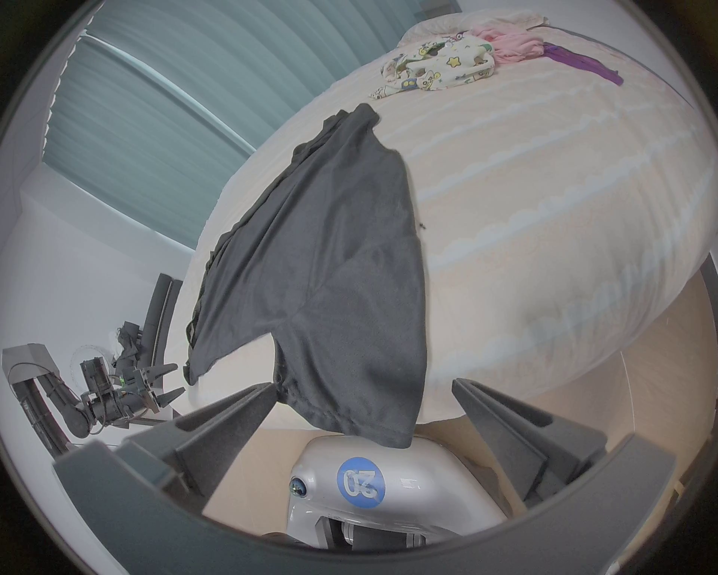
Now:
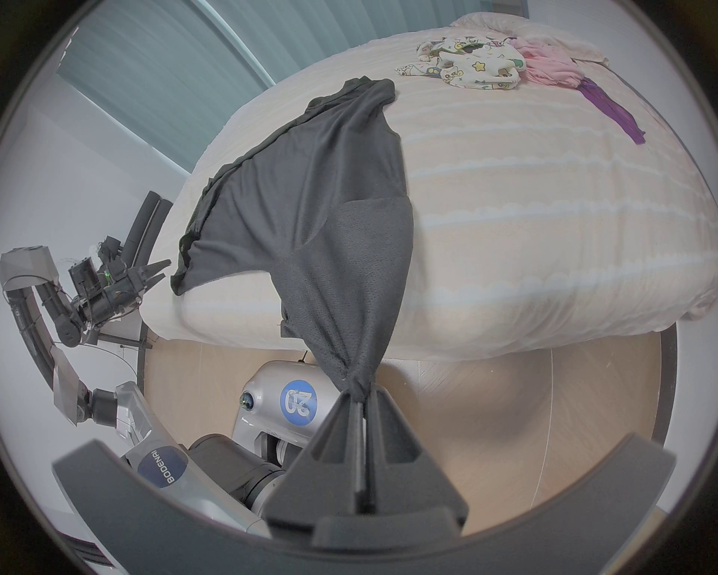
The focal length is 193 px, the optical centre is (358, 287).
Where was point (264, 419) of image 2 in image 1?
[322, 504]
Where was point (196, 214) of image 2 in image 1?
[202, 290]
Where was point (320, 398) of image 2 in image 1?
[387, 475]
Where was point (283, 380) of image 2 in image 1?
[337, 459]
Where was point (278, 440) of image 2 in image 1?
[343, 522]
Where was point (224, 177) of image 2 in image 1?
[224, 248]
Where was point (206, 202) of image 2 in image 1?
[210, 277]
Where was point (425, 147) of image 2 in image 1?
[439, 154]
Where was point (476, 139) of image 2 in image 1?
[491, 129]
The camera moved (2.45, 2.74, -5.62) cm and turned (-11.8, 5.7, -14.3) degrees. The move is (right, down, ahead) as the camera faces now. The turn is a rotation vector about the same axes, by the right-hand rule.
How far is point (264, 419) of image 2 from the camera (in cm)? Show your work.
In image 1: (322, 504)
Lens distortion: too large to triangulate
Depth by eye ≈ 36.7 cm
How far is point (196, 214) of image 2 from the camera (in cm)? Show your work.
In image 1: (202, 290)
Lens distortion: too large to triangulate
Depth by eye ≈ 43.3 cm
